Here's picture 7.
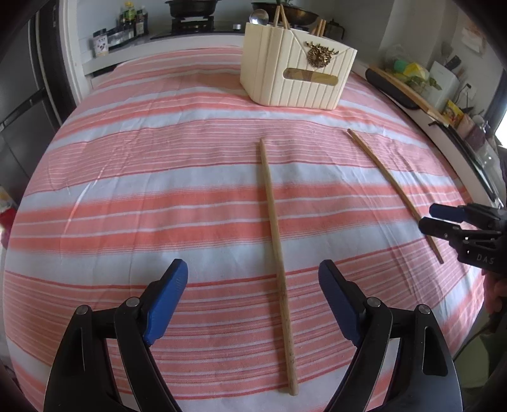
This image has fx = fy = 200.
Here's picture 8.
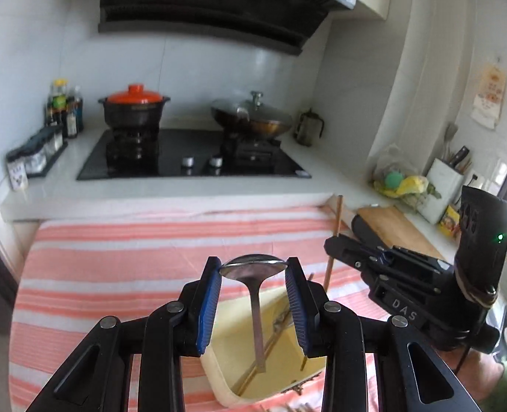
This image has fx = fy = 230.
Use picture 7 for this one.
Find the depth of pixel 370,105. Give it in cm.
35.1 centimeters
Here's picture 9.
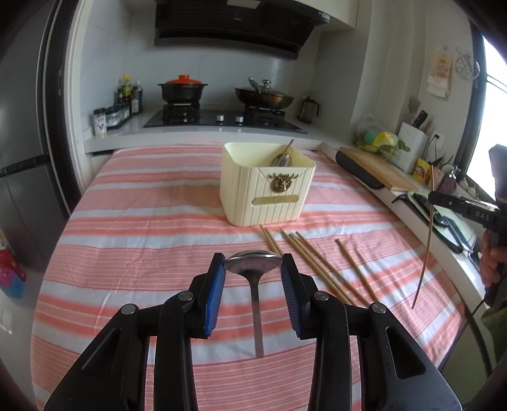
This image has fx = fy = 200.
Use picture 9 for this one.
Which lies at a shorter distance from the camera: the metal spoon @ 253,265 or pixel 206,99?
the metal spoon @ 253,265
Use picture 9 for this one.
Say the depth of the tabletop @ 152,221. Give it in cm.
33.9 centimeters
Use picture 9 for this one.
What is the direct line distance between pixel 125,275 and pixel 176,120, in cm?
74.9 centimeters
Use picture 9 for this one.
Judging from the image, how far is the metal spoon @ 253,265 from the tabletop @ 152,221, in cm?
29.1 centimeters
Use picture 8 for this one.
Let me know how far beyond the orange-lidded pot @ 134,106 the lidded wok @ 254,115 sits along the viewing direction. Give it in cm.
13.4 centimeters
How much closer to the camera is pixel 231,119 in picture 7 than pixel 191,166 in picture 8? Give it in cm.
43.1 centimeters
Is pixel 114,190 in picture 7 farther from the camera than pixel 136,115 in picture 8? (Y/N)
N
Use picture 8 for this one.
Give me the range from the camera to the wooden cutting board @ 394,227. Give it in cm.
60.0 centimeters
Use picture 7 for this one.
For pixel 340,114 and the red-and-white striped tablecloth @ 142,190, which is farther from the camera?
pixel 340,114
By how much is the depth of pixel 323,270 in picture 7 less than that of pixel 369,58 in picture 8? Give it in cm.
62.9 centimeters
